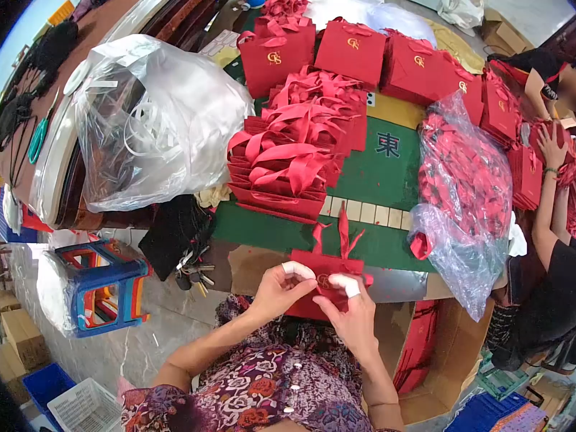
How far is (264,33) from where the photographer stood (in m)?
0.361

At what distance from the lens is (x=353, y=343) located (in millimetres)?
299

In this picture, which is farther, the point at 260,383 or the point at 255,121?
the point at 255,121

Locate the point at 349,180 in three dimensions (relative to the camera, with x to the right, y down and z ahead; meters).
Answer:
(0.123, -0.072, 0.433)

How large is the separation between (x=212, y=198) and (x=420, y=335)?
2.814 ft

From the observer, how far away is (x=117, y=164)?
0.244m

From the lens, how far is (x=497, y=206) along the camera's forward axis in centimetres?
33.1

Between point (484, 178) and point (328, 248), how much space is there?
391mm

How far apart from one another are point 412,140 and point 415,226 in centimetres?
21.0

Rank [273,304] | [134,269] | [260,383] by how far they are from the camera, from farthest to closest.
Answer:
[134,269] > [273,304] > [260,383]

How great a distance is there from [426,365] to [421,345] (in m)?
0.133

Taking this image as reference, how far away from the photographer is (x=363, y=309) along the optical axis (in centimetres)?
29.8

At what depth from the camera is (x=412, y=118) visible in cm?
43.5

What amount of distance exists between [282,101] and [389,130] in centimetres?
26.4

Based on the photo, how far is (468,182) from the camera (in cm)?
36.3

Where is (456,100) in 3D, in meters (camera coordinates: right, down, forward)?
(0.356, -0.249, 0.323)

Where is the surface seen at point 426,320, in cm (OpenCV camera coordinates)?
(52.7, 40.8, 66.3)

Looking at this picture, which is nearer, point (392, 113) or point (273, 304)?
point (273, 304)

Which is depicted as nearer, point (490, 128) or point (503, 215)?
point (503, 215)

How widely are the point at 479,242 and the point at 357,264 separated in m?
0.310

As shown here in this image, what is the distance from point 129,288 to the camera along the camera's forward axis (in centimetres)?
72.9

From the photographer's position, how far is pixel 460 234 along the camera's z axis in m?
0.361

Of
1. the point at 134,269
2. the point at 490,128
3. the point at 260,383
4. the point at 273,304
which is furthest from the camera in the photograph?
the point at 134,269
